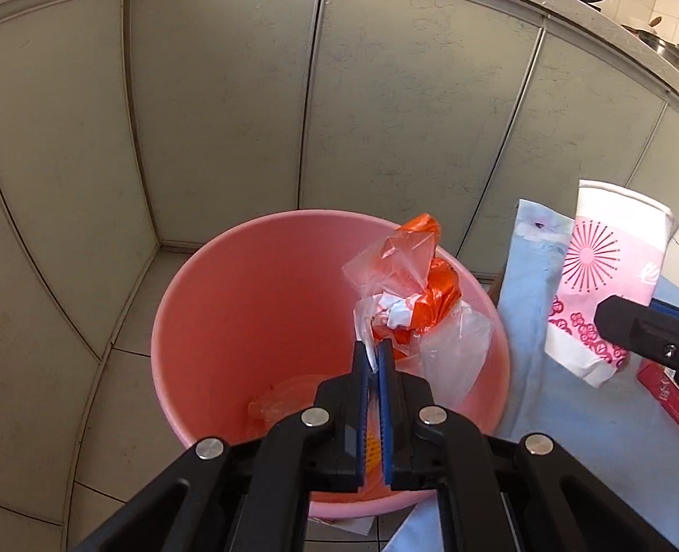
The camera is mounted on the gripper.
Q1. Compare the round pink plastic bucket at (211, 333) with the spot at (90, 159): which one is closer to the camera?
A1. The round pink plastic bucket at (211, 333).

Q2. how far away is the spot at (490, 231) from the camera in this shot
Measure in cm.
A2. 76.1 centimeters.

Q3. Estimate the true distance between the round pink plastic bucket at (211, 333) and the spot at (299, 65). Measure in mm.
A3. 489 millimeters.

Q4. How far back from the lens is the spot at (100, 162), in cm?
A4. 50.5 centimeters.

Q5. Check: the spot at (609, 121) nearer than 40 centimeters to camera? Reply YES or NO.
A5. NO.

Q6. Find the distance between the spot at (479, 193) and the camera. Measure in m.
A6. 0.685 meters.

